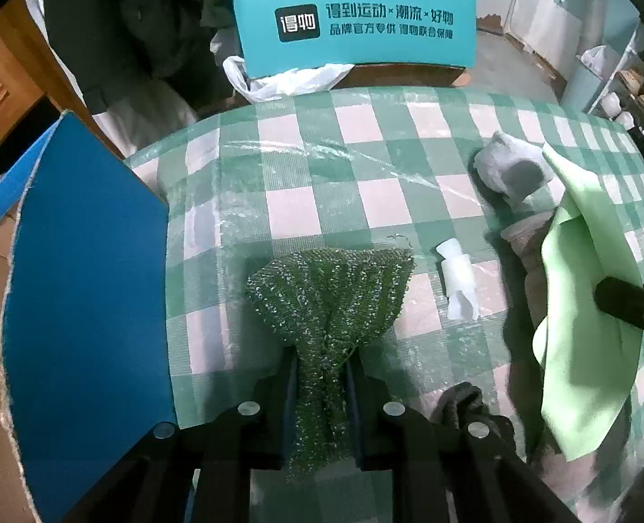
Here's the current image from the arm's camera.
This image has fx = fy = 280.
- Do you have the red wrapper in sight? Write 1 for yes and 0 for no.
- 0
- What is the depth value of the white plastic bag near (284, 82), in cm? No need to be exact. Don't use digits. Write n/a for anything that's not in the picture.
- Thirty-one centimetres.
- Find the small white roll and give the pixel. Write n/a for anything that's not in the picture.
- (457, 276)
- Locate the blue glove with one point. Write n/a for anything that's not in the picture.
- n/a
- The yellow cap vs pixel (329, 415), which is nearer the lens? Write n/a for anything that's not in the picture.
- n/a
